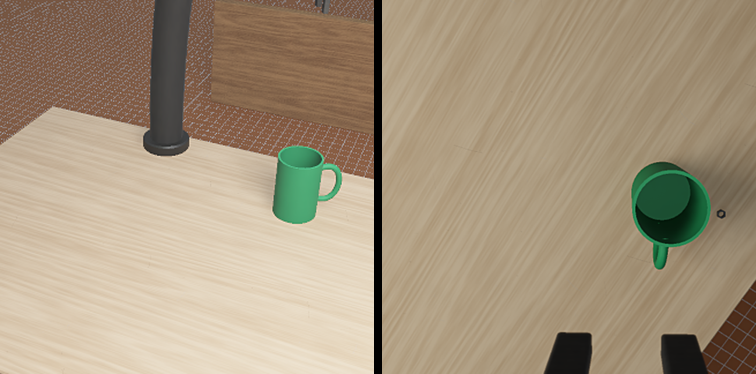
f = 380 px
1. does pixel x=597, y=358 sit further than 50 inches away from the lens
no
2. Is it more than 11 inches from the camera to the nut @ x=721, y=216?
yes
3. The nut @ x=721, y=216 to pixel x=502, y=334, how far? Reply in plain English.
Around 12.2 inches.
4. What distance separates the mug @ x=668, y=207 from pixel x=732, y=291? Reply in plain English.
That's roughly 5.3 inches.
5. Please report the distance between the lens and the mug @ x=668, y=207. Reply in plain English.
Roughly 17.5 inches from the viewpoint.
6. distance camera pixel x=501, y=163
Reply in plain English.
It's about 18.7 inches away.
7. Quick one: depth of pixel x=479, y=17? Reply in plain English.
Roughly 17.9 inches from the viewpoint.
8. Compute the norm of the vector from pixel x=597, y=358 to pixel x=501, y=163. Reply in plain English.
Somewhere around 10.7 inches.
